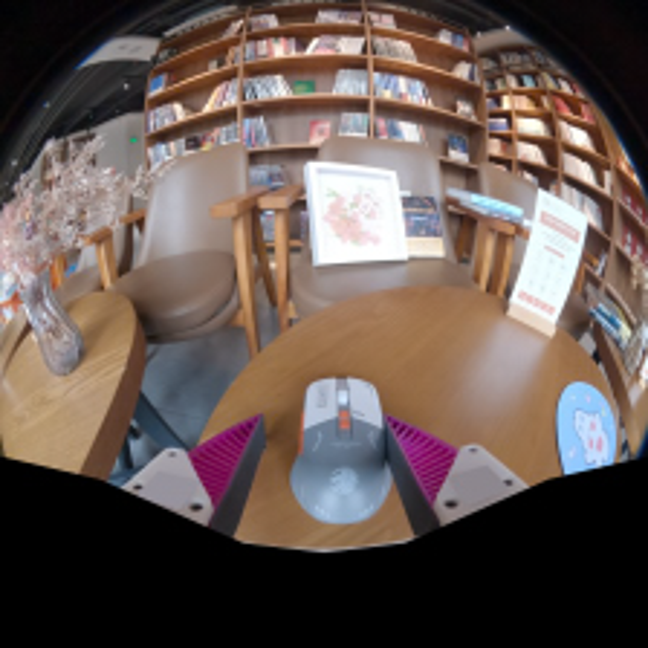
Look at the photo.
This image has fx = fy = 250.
<question>Distance of the surface at (287, 282) relative to the surface at (446, 169) (millimetres)?</question>
<answer>1776 millimeters</answer>
<question>How far is the surface at (287, 282) from where the picture was taken (millimetres)?</question>
<answer>704 millimeters</answer>
<question>Work out which of the surface at (365, 114) and the surface at (250, 310) is closer to the camera.</question>
<answer>the surface at (250, 310)</answer>
<question>Is the surface at (238, 429) more distant from the camera than 200 millimeters? (yes/no)</question>
<answer>no</answer>
<question>Quick one: depth of the surface at (446, 169) (millimetres)?</question>
<answer>1565 millimeters</answer>
